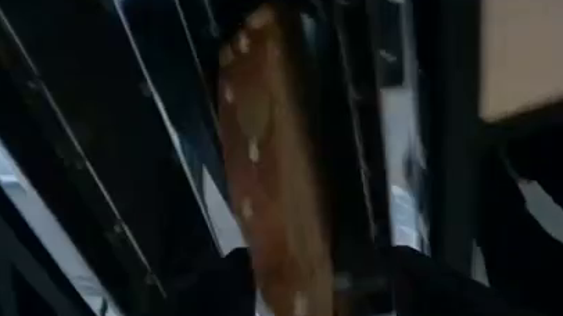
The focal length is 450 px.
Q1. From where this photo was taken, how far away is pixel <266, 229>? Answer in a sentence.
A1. The camera is 10.1 cm from pixel <266, 229>.

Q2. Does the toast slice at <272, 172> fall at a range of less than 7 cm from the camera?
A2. No

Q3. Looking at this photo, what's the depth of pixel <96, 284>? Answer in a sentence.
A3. I'd say 14.5 cm.

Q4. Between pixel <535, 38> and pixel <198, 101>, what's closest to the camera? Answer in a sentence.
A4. I'd say pixel <198, 101>.

